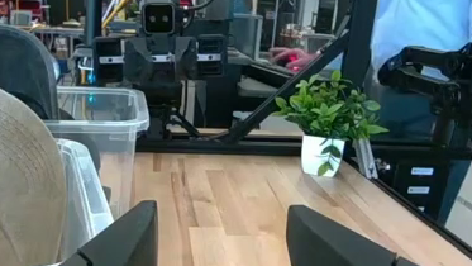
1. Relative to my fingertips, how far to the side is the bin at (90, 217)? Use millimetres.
71 mm to the left.
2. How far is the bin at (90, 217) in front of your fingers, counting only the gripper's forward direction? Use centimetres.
Roughly 12.3 cm ahead of the tips.
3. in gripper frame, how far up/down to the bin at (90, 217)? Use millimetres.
The gripper should go 68 mm down.
